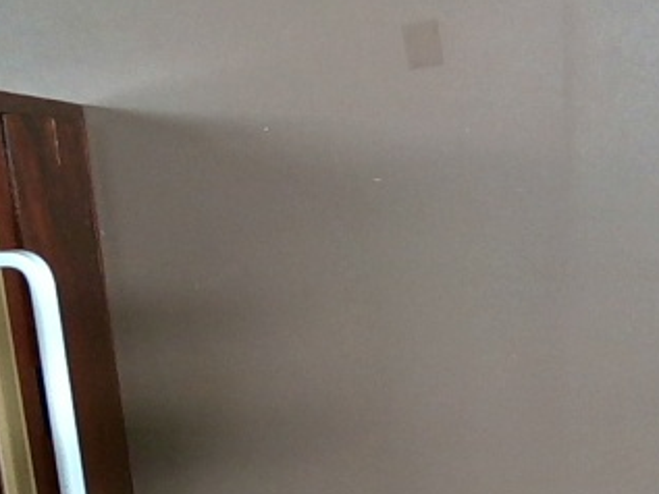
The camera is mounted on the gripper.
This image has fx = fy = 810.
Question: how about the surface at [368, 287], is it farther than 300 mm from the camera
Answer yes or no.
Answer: yes

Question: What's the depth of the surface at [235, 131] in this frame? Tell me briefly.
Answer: About 547 mm.

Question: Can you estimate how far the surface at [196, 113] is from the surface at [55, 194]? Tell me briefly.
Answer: About 106 mm apart.

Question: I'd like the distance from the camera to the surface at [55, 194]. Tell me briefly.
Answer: Looks like 505 mm.

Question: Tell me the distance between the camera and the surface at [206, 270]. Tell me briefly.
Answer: 562 mm.

